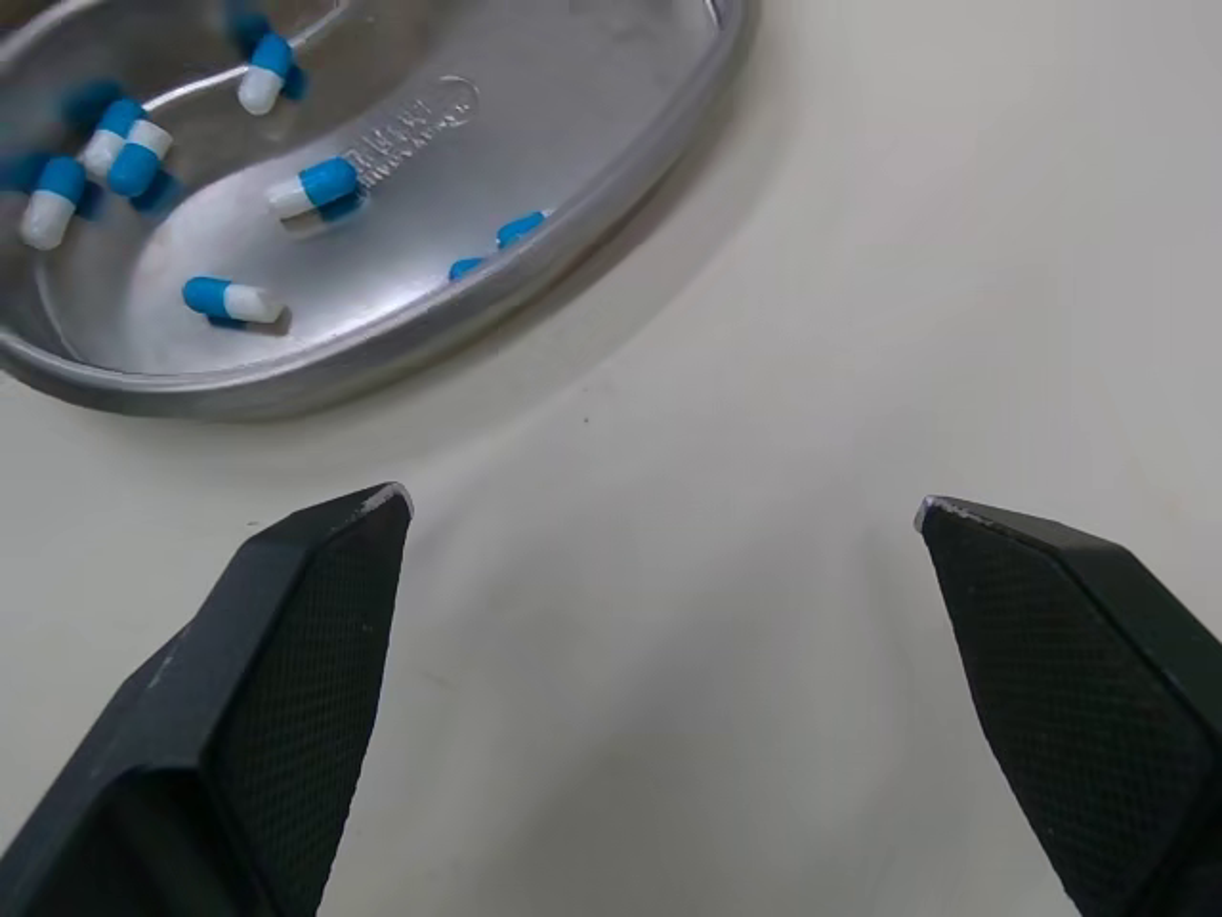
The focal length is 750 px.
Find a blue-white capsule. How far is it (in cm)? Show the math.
Position in the image: (62, 180)
Edges: (35, 248), (71, 159)
Span in the image = sqrt((71 - 35)**2 + (248 - 159)**2) = 96 px
Physical span ~ 2.2 cm
Depth = focal length * physical span / span in the image = 750 * 2.2 / 96 = 17.2 cm
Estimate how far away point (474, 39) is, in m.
0.183
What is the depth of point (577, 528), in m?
0.135
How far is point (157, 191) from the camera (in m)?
0.166
